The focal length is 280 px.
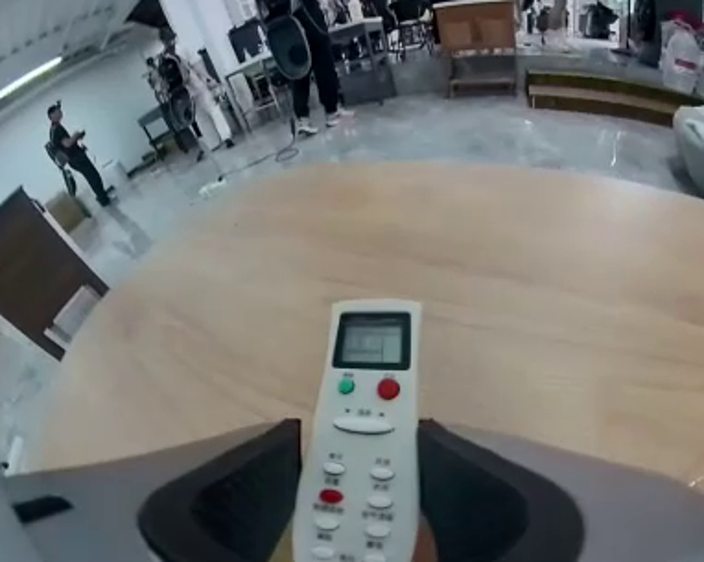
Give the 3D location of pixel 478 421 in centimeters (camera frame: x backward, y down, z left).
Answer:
(-11.8, 6.8, -6.1)

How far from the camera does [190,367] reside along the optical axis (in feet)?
0.62

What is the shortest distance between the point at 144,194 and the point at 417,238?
12.097 ft

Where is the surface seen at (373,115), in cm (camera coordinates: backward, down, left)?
(-217.5, -142.6, -17.7)

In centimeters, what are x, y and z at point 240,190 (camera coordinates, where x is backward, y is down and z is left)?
(-40.0, -13.9, 17.1)

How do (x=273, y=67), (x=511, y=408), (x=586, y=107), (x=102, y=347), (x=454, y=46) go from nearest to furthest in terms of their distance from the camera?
(x=511, y=408) → (x=102, y=347) → (x=586, y=107) → (x=454, y=46) → (x=273, y=67)

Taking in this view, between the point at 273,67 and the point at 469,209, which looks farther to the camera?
the point at 273,67

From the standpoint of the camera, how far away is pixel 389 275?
0.644 ft

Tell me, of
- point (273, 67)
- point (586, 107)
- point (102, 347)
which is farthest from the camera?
point (273, 67)

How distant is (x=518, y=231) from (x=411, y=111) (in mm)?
2282

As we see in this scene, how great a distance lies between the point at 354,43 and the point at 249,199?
3.11 metres

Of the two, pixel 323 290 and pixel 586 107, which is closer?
pixel 323 290

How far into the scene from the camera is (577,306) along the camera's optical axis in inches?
5.45

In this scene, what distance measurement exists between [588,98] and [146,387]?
246.8 centimetres

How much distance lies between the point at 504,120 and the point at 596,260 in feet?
6.15

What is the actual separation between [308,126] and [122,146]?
474.2 cm

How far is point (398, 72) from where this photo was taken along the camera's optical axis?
7.709 feet

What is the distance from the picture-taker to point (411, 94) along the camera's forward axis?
2.40 m

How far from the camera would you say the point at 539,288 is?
6.10 inches

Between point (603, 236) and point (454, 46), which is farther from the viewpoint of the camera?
point (454, 46)

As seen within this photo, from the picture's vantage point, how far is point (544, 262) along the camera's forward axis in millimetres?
167

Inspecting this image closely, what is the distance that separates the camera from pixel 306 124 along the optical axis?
7.263ft

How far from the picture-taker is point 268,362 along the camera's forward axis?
0.17 m
